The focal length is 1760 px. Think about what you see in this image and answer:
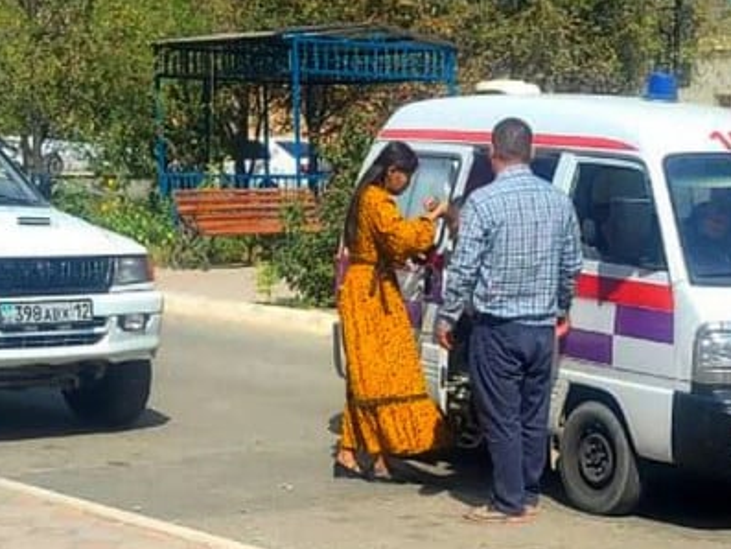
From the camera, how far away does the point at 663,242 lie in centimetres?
814

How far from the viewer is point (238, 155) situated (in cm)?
2575

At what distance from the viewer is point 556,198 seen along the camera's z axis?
8.03m

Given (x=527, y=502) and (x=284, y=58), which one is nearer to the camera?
(x=527, y=502)

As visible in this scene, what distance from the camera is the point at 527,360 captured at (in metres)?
7.99

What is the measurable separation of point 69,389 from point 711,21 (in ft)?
120

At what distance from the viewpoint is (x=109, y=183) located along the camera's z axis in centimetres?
2458

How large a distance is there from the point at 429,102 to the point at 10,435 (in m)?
3.20

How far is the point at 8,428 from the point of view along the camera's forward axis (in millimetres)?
10893

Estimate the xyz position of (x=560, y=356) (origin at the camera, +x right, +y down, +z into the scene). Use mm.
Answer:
(947, 398, 8497)

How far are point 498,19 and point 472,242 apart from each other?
27.0 meters

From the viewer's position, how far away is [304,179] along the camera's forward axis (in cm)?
2324

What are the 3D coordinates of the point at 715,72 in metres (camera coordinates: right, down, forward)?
(10.09, -5.83, 50.28)

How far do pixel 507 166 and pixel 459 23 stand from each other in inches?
983

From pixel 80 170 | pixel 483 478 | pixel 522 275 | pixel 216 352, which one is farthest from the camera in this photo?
pixel 80 170

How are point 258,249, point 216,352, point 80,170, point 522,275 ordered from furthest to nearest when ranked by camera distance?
point 80,170 → point 258,249 → point 216,352 → point 522,275

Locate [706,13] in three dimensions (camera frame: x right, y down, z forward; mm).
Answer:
(8483, -6503, 43449)

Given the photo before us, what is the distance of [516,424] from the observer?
802 centimetres

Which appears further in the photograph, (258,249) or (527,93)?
(258,249)

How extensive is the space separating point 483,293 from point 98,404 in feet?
12.1

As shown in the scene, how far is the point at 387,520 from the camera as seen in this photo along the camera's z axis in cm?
827

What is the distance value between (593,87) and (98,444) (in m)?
26.2

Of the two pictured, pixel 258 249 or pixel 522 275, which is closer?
pixel 522 275
